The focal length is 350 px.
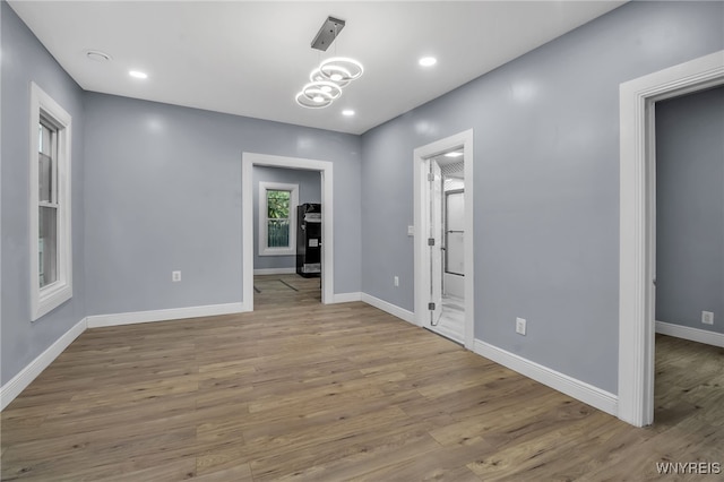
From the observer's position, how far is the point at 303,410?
7.30 ft

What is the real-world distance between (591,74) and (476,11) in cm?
88

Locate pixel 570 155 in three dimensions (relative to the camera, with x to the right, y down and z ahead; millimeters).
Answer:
(1477, -605, 2457)

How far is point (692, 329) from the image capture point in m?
3.60

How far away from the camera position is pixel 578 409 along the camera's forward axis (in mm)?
2252

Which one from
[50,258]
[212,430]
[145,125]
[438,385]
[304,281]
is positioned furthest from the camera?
[304,281]

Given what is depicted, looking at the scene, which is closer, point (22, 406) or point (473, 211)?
point (22, 406)

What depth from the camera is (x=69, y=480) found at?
158 centimetres

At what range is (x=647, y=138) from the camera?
81.6 inches

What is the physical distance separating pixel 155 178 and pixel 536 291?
4.24m

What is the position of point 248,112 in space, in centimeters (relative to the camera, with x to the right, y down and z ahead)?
(-145, -164, 444)

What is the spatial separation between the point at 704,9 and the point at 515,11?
0.97 metres

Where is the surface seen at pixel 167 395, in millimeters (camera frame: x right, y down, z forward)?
(-1345, 1070, 2406)

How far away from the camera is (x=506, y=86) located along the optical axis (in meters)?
2.97

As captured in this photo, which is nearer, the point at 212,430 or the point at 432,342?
the point at 212,430

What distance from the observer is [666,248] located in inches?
151

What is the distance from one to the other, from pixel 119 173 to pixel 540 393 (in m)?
4.69

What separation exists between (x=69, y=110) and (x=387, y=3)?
3.20 metres

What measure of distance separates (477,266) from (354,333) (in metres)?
1.51

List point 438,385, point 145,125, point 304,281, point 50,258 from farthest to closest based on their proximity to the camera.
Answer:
point 304,281, point 145,125, point 50,258, point 438,385

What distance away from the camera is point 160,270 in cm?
419

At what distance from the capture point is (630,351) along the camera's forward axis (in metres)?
2.11

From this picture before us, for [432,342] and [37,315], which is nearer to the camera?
[37,315]
